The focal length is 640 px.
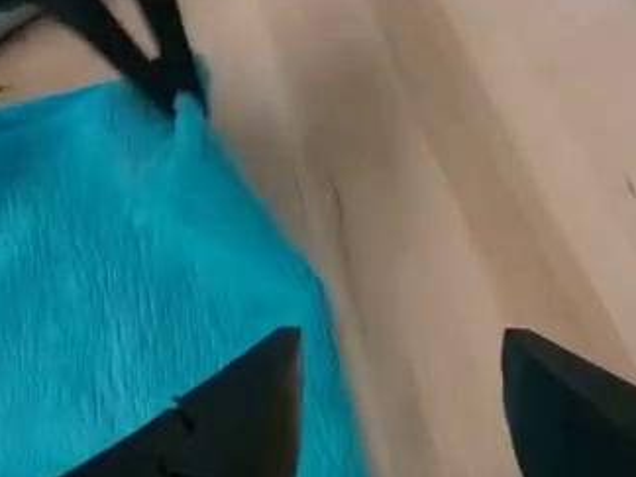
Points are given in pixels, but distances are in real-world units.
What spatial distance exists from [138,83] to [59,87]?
99mm

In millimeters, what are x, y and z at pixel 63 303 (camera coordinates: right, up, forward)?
(-87, -22, 221)

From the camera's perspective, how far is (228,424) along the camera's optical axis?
0.071m

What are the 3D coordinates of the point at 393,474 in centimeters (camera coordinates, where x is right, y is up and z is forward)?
(2.2, -6.6, 17.8)

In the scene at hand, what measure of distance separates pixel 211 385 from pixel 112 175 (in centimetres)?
17.7

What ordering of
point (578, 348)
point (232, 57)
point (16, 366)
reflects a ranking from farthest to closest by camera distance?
point (232, 57) → point (16, 366) → point (578, 348)

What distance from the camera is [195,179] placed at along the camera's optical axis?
0.222 meters

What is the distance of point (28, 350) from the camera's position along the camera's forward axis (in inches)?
8.48

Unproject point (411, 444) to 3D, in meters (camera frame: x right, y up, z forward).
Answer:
(0.027, -0.059, 0.180)

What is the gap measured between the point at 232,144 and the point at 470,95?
9.0 cm

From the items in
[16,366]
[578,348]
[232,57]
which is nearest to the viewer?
[578,348]

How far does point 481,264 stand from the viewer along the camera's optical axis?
199 millimetres

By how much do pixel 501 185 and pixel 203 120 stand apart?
0.101 meters

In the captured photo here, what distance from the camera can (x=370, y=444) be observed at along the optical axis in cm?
18.3

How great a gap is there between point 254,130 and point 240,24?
56 mm

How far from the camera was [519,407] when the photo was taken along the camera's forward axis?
0.095m

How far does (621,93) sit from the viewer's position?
214 millimetres

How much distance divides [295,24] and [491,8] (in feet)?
0.257

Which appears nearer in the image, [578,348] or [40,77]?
[578,348]

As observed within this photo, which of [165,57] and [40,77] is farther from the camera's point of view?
[40,77]

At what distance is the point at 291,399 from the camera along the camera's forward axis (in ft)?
0.301

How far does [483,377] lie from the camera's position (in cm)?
18.4
